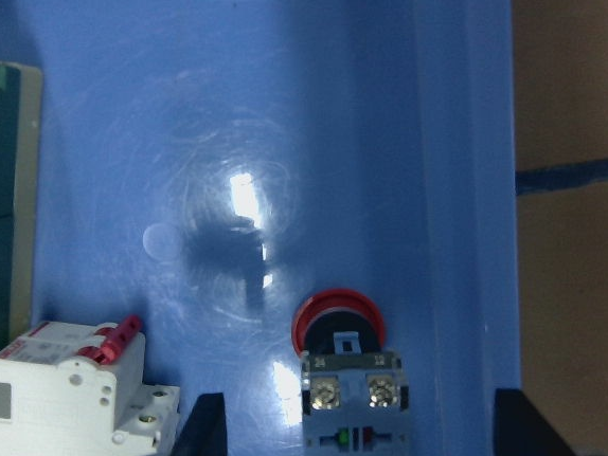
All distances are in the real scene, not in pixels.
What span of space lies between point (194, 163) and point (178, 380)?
0.306ft

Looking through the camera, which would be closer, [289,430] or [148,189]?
[148,189]

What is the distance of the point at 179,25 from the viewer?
0.183 m

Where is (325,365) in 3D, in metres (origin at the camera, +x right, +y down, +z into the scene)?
(0.006, 0.040, 0.143)

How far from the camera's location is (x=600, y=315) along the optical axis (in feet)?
0.693

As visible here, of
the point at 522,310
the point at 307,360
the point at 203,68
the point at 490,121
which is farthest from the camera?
the point at 522,310

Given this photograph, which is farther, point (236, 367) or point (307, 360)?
point (236, 367)

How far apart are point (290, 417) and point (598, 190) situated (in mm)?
163

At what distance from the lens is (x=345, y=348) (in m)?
0.158

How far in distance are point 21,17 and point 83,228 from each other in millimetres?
80

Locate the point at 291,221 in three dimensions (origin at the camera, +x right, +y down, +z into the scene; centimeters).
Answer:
(-0.5, -0.3, 19.8)

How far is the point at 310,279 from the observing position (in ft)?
0.665

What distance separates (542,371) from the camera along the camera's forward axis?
216 millimetres

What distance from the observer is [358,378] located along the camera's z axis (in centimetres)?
13.9

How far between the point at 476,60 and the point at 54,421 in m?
0.193

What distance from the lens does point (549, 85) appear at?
0.627 feet

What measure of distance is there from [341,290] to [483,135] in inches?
3.18

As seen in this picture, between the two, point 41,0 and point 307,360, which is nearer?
point 307,360

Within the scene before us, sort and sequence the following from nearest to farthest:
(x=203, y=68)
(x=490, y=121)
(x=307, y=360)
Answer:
1. (x=307, y=360)
2. (x=490, y=121)
3. (x=203, y=68)

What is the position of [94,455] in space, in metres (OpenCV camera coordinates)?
(-0.076, 0.083, 0.181)

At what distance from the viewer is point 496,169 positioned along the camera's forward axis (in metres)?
0.169

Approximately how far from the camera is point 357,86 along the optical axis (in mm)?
186

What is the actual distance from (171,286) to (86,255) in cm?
3.6
